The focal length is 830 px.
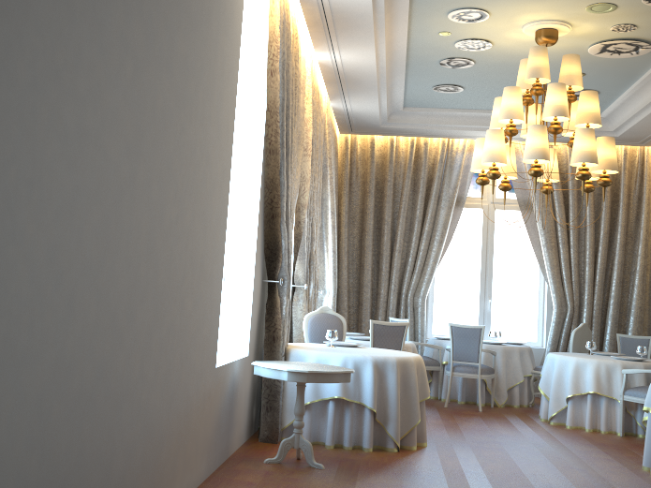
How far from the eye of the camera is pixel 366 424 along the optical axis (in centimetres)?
752

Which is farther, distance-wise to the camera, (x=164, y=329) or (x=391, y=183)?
(x=391, y=183)

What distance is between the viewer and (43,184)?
2.83m

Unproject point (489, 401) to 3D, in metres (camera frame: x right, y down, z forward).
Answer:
(2.27, 2.19, 11.90)

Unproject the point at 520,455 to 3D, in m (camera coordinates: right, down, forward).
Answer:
(1.79, 1.95, 7.92)

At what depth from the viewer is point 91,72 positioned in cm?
320

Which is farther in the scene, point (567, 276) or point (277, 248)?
point (567, 276)

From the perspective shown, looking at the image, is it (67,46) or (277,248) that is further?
(277,248)

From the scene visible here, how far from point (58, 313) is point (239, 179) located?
177 inches

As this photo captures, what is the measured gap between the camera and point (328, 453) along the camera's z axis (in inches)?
284

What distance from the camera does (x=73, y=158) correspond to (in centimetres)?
308

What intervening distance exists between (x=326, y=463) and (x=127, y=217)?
145 inches

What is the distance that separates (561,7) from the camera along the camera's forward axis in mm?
8225

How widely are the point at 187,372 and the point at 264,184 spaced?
9.41 ft

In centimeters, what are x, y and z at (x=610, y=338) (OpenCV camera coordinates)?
(437, 144, 1320)

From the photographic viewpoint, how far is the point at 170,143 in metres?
4.41

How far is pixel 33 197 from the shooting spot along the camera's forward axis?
9.05 ft

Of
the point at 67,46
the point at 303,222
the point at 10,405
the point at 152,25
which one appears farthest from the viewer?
the point at 303,222

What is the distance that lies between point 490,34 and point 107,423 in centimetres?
687

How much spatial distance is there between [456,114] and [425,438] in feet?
20.6

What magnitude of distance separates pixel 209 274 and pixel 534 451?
4255 mm

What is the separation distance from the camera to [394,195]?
1394 centimetres

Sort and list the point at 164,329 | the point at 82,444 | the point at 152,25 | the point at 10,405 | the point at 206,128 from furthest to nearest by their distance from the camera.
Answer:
the point at 206,128 > the point at 164,329 > the point at 152,25 > the point at 82,444 > the point at 10,405
